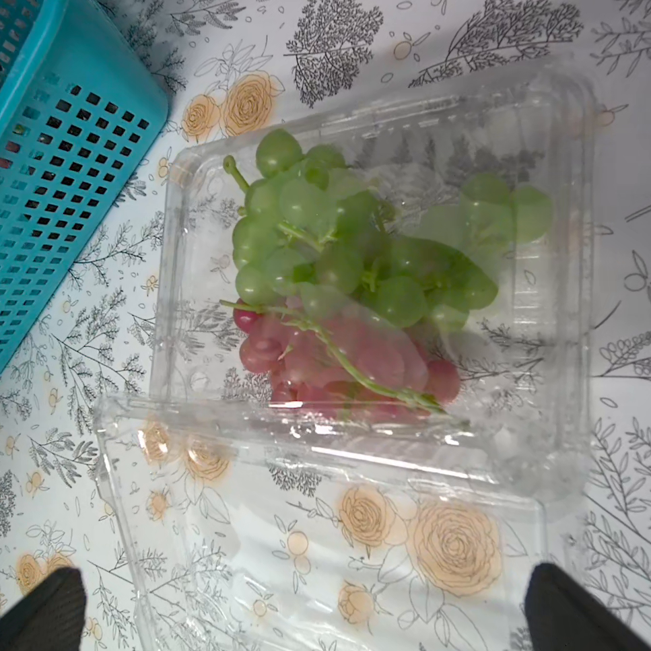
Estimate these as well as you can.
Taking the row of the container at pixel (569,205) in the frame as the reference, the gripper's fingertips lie below it.
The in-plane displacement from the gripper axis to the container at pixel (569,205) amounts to 11.0 cm right and 4.8 cm up.
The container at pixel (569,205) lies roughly 17.6 cm from the fingertips.
